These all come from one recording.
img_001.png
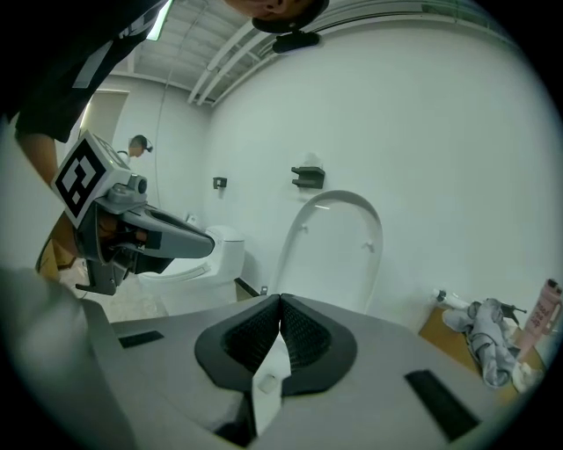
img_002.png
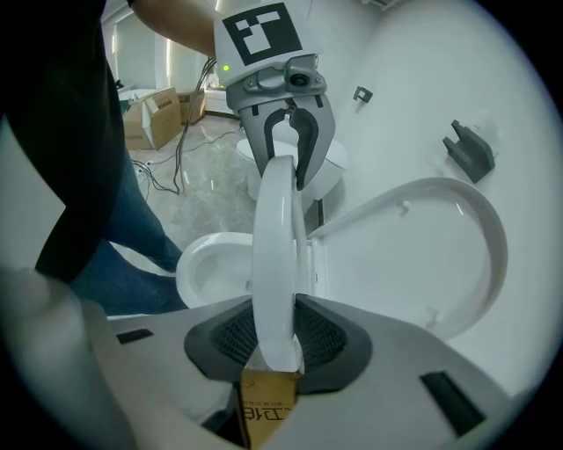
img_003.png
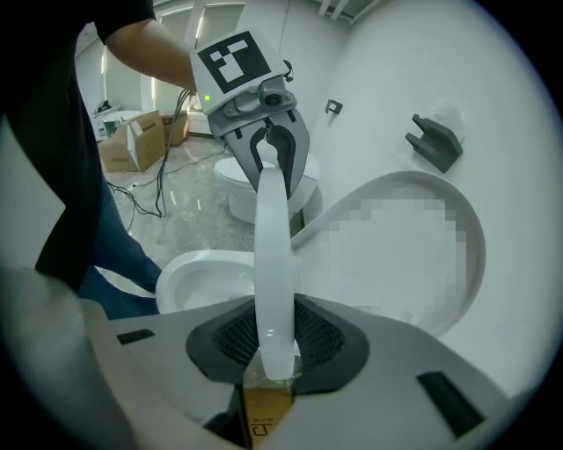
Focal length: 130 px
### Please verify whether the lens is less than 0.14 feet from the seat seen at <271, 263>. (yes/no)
no

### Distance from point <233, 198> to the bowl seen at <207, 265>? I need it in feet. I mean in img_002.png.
roughly 2.3 feet

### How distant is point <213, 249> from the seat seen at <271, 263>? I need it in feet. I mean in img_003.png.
Straight line: 3.1 feet.

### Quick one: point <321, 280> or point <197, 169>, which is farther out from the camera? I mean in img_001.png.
Point <197, 169> is further away.

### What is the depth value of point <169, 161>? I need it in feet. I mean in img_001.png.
That's 5.4 feet.

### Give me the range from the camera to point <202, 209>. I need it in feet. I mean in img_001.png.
It's 6.6 feet away.

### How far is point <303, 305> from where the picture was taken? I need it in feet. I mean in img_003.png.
It's 0.3 feet away.

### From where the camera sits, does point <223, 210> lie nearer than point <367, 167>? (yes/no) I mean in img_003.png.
no

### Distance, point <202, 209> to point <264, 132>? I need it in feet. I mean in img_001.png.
5.4 feet

